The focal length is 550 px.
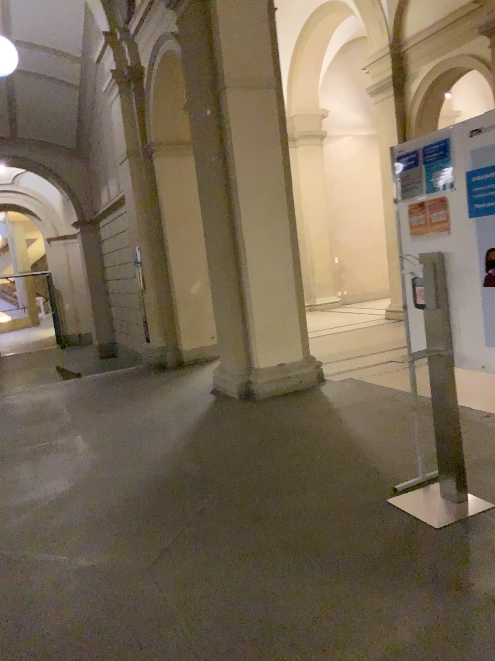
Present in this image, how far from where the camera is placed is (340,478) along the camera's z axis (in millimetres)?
3445

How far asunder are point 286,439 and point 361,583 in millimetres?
1966

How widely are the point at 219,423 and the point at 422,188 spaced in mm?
2808

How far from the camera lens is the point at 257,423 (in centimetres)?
473

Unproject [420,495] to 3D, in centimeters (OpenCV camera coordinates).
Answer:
(96, 95, 301)

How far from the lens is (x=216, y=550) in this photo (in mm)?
2734

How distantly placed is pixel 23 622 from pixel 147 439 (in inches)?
93.3

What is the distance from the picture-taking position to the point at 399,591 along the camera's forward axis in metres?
2.24

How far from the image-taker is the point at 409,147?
2885 millimetres

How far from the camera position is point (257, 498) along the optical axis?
328cm

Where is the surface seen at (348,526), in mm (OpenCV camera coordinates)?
(523, 1045, 2816)

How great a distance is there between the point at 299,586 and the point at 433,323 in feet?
4.77

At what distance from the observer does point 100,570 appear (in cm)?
266

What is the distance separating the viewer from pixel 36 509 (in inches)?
138

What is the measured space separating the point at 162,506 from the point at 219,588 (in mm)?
986

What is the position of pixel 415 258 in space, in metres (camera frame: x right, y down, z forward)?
(0.90, -0.35, 2.92)

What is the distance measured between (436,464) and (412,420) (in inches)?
11.0

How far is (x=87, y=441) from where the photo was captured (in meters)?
4.80
